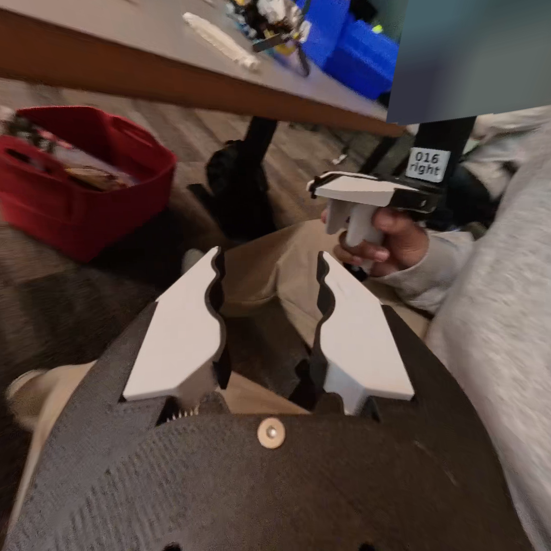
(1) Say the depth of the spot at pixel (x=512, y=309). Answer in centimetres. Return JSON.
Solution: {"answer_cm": 18.1}
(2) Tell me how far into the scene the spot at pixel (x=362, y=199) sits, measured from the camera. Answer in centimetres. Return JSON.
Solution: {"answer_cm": 18.2}
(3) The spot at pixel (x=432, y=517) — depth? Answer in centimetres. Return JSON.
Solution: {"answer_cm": 4.0}
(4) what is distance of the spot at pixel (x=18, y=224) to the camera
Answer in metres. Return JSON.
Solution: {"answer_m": 0.675}
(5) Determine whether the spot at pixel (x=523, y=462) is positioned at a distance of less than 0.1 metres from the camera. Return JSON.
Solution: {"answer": false}
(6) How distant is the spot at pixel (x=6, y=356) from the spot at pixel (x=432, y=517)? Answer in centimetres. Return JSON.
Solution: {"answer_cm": 85.4}
